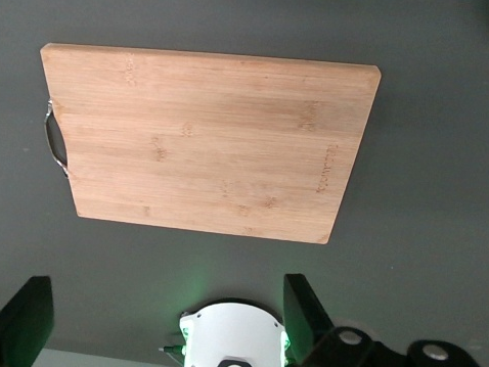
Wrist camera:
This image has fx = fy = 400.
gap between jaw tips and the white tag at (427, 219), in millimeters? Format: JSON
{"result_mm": null}

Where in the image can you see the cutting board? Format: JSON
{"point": [212, 140]}

